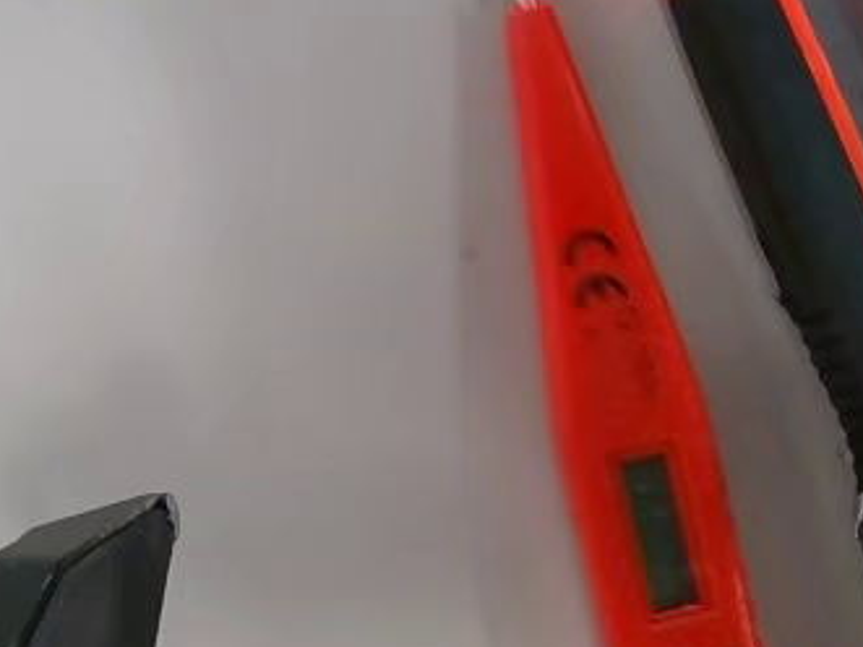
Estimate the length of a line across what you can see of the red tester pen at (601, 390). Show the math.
Actual size ~ 1.5 cm
Edge pixels: (551, 402), (693, 369)
Size in pixels = sqrt((693 - 551)**2 + (402 - 369)**2) = 146 px
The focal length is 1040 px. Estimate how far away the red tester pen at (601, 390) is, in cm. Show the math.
Distance = focal length * actual size / size in pixels = 1040 * 1.5 / 146 = 10.7 cm
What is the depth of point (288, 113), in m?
0.114
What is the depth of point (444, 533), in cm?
11.8
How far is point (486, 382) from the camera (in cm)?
11.7
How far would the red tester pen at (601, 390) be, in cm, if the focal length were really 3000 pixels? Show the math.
Distance = focal length * actual size / size in pixels = 3000 * 1.5 / 146 = 30.8 cm
